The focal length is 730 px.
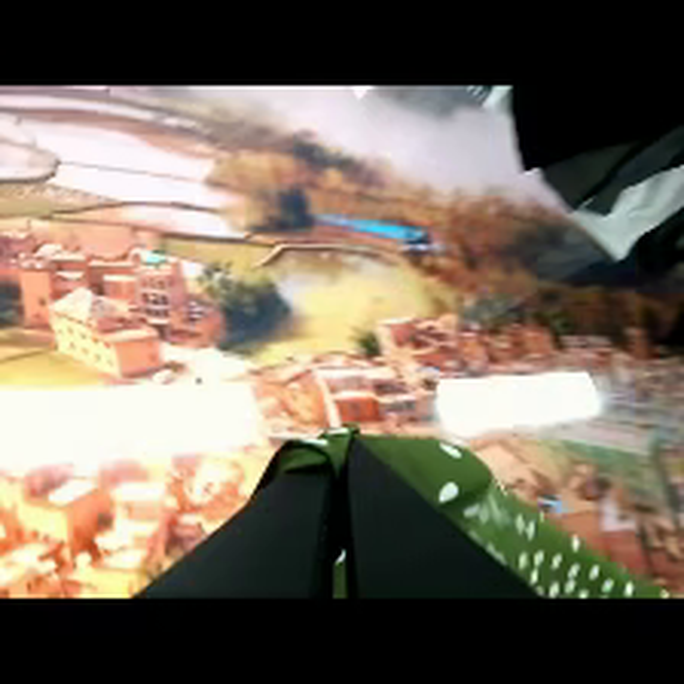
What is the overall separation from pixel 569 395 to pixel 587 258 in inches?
8.20

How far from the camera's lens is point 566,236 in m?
0.868

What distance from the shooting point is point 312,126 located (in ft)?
2.360

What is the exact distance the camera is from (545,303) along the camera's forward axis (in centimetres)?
79.3

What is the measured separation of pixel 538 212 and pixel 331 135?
0.283m

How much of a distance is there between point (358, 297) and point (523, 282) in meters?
0.229

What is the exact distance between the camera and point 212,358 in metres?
0.553

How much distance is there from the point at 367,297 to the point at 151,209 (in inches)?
8.08

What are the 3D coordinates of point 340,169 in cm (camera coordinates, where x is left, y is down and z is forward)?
(-2.1, -18.0, 71.4)

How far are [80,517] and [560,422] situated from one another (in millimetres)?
472

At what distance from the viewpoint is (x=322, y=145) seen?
28.13 inches

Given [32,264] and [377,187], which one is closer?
[32,264]

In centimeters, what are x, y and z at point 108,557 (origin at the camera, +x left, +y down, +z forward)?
(12.9, 12.5, 44.9)

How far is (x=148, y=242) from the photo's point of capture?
0.567m

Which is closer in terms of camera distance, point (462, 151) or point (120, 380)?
point (120, 380)

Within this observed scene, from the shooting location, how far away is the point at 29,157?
54.4 centimetres

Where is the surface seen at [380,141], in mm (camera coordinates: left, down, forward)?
(-63, -220, 762)

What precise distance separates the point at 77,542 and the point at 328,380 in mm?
238

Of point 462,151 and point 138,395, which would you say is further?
point 462,151

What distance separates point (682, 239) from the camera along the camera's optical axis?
96.6 cm

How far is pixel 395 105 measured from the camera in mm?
801
